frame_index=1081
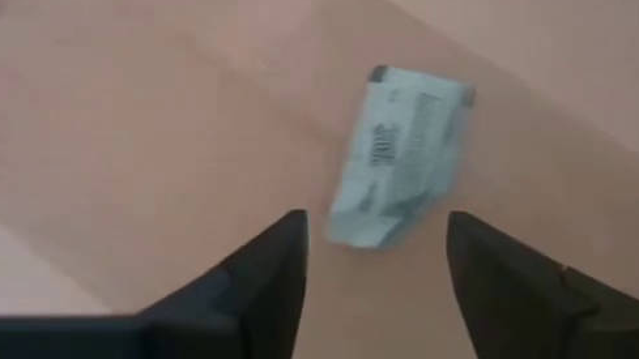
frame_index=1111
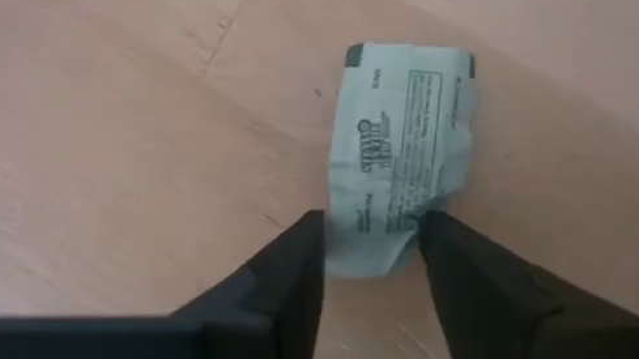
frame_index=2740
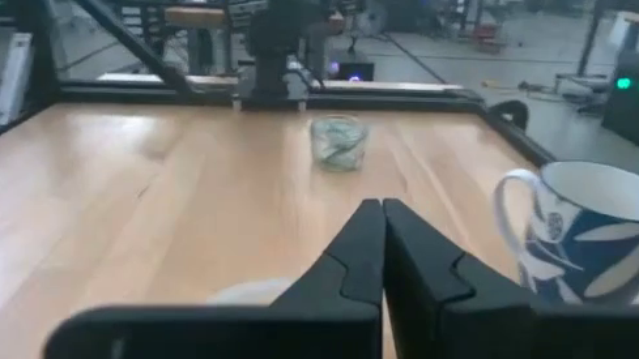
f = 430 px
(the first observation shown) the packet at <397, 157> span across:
3.7 centimetres.
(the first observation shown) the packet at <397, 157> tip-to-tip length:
6.0 centimetres.
